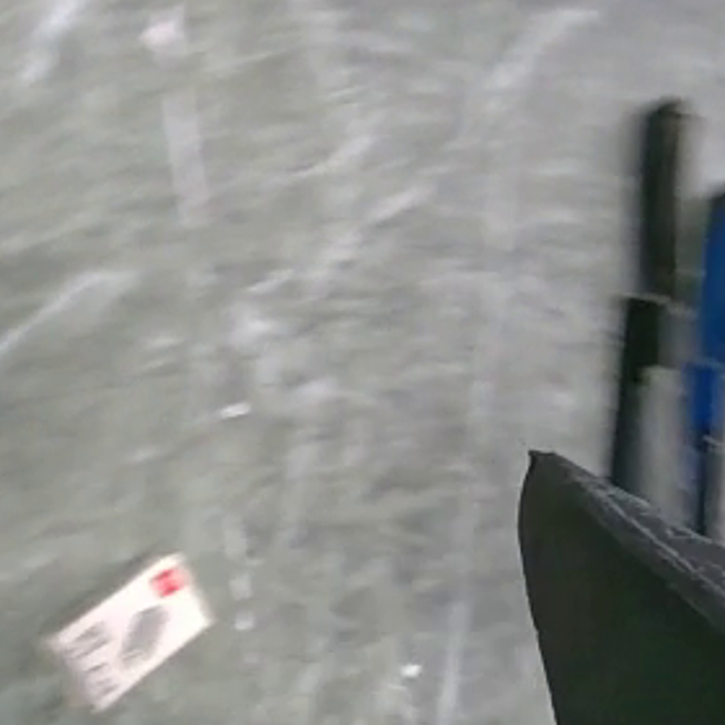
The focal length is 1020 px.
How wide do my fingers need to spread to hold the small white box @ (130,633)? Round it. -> About 0.03 m
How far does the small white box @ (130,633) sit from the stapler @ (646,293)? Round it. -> About 0.39 m
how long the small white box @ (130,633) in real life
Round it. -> About 0.05 m
